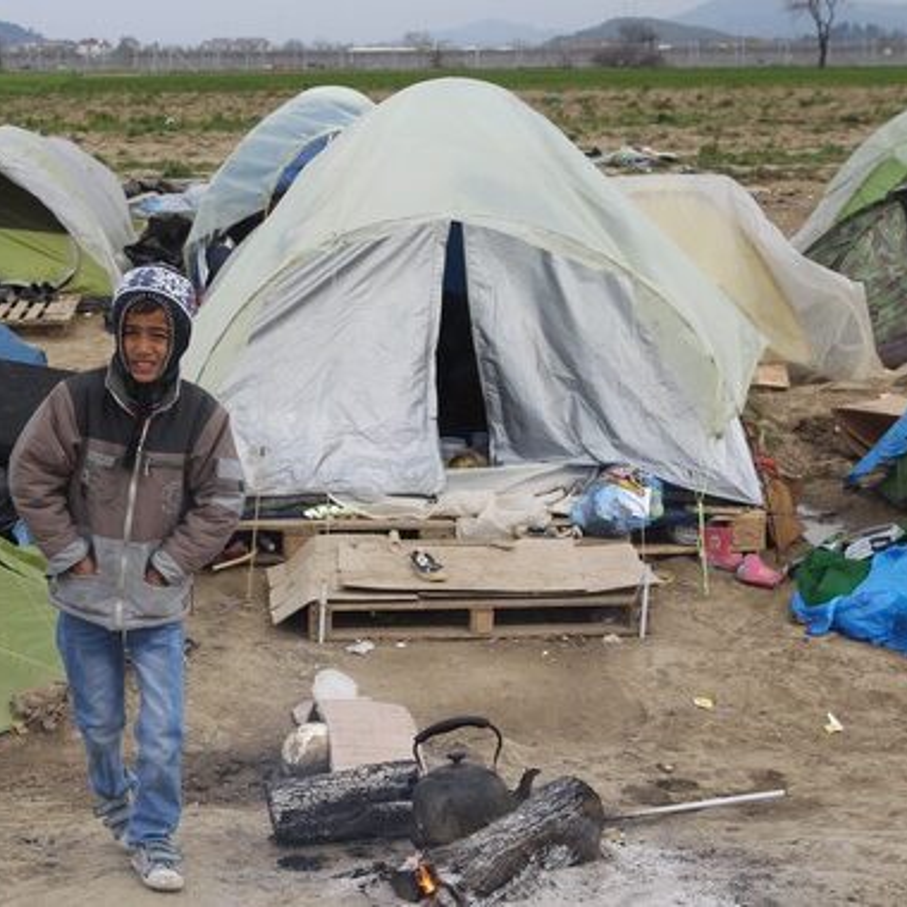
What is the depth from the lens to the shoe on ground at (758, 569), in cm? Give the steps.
Opposite edges: (739, 561), (780, 584)
Actual size parallel to the image plane: about 24.2 cm
Size in the image = sqrt((780 - 739)^2 + (584 - 561)^2) = 47 px
Focal length: about 1730 px
Depth = focal length * actual size / size in the image = 1730 * 24.2 / 47 = 890.8 cm
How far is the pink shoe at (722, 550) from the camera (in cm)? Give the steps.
Opposite edges: (723, 523), (723, 569)
Actual size parallel to the image plane: about 24.8 cm
Size in the image = 569 - 523 = 46 px
Depth = focal length * actual size / size in the image = 1730 * 24.8 / 46 = 932.7 cm
